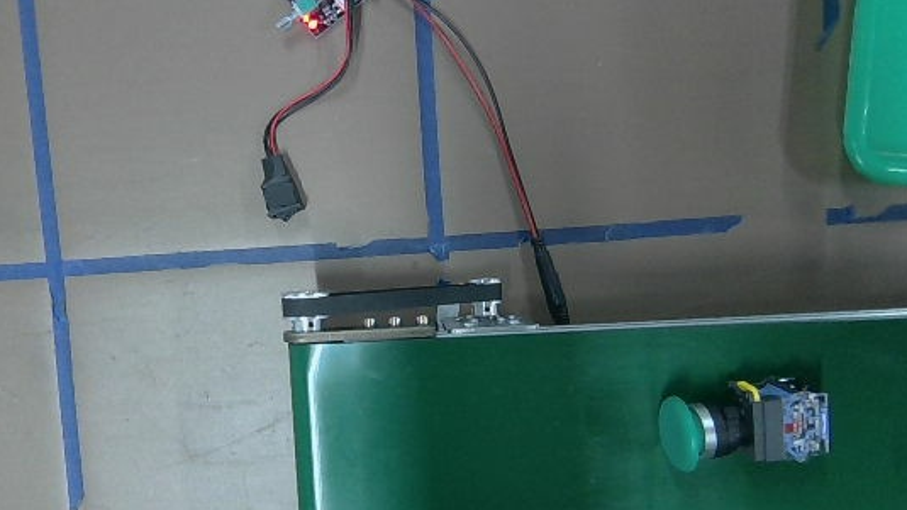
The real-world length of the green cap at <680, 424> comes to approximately 38 mm.
